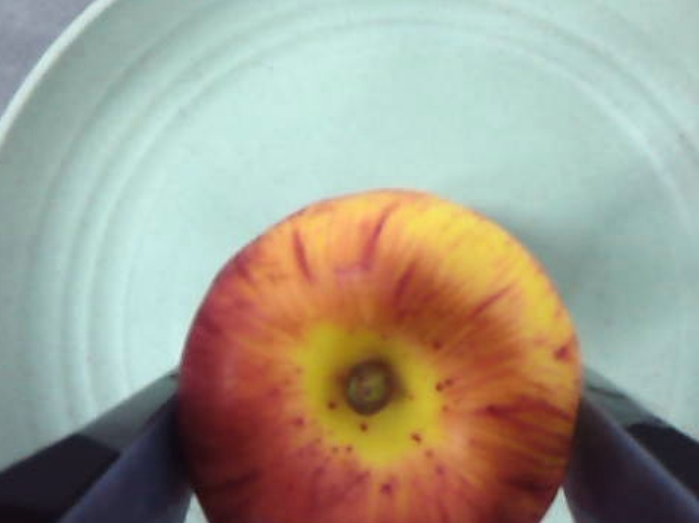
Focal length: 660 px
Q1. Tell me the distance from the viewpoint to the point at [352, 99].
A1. 7 inches

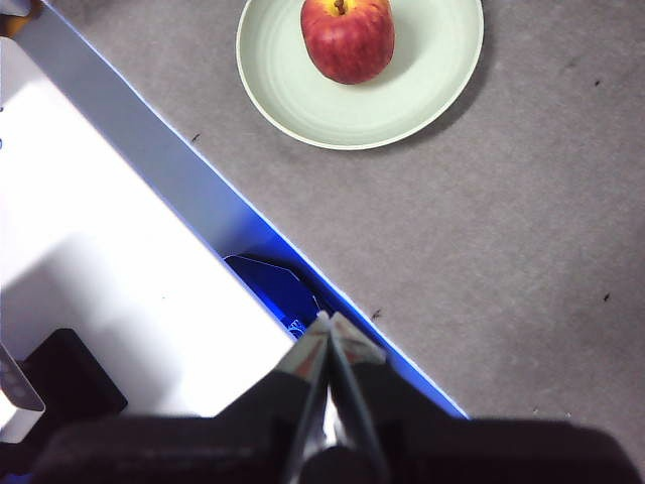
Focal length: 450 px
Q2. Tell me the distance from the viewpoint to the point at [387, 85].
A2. 15 inches

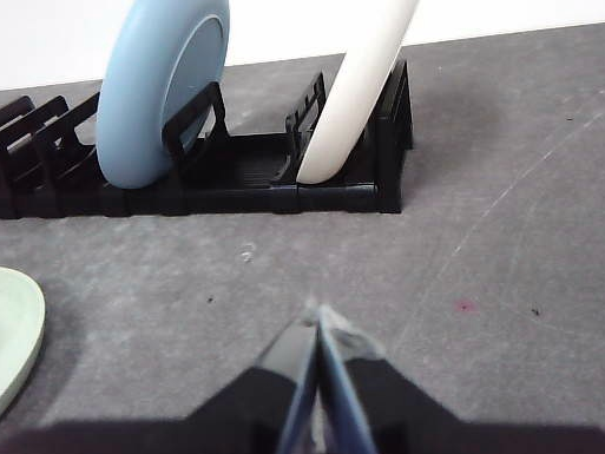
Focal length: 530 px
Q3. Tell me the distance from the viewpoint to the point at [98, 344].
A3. 13 inches

